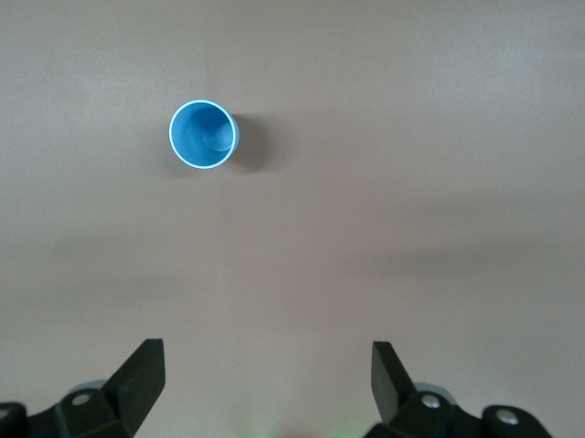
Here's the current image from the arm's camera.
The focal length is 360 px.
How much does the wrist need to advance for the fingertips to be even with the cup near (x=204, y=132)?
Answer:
The cup near (x=204, y=132) is 36.5 cm ahead.
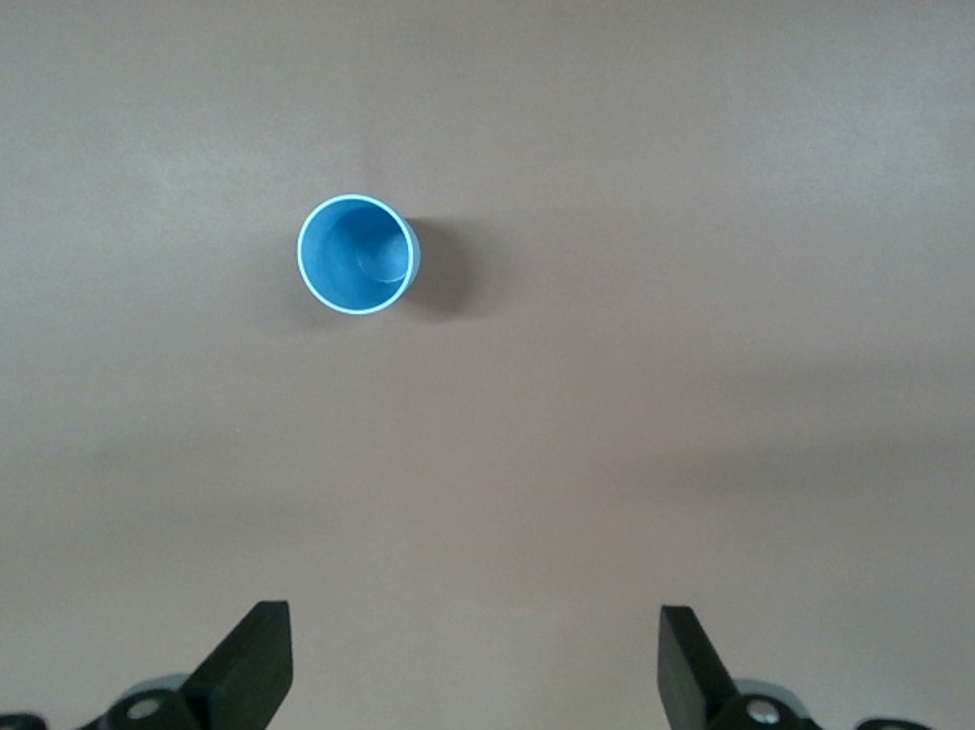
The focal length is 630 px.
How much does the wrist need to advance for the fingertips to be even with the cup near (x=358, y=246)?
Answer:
The cup near (x=358, y=246) is 36.9 cm ahead.
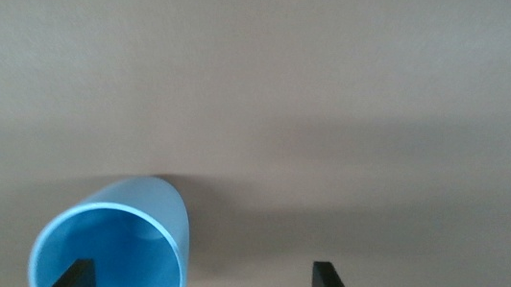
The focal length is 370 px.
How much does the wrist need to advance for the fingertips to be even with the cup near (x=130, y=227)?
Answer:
The cup near (x=130, y=227) is 11.7 cm ahead.
